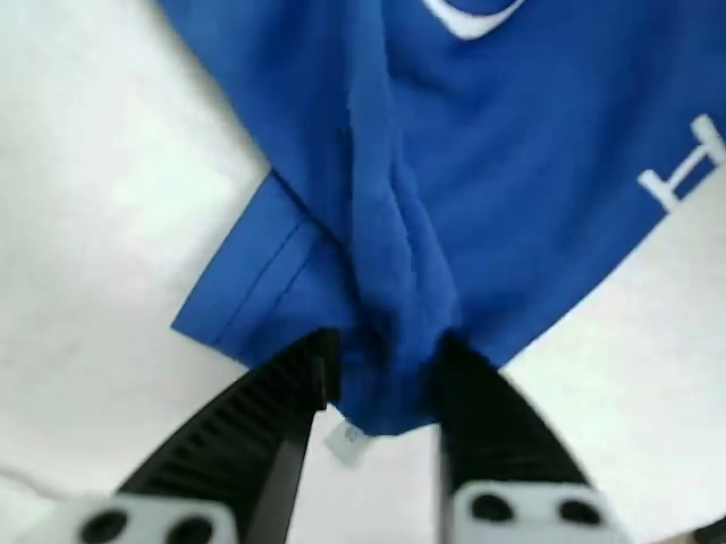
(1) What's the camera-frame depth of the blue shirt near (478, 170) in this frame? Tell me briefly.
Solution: I'd estimate 120 mm.
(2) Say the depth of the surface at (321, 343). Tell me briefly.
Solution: Its depth is about 124 mm.
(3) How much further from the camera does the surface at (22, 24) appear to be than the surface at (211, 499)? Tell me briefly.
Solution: The surface at (22, 24) sits 33 mm further back.
